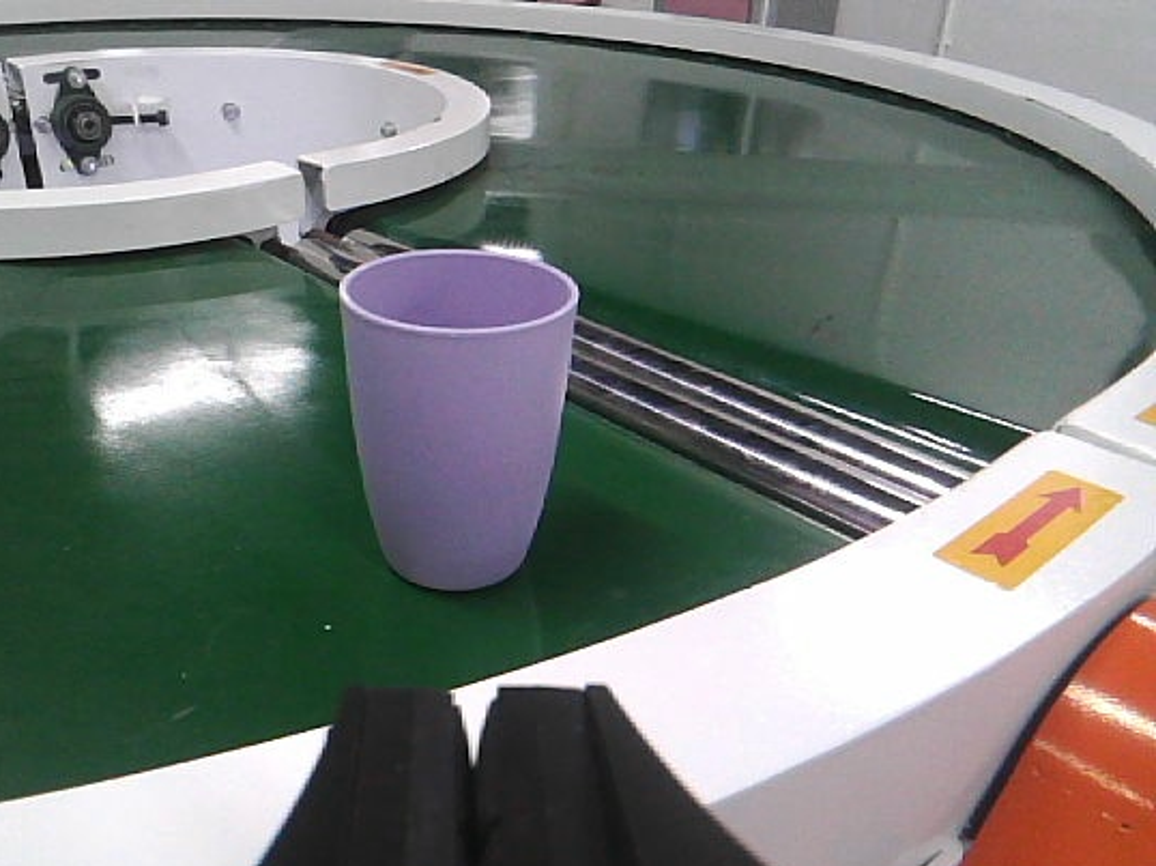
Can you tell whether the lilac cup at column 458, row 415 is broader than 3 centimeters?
Yep.

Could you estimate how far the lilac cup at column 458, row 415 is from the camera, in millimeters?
I'd say 325 millimeters.

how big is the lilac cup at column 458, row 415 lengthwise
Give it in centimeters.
That's around 12.0 centimeters.

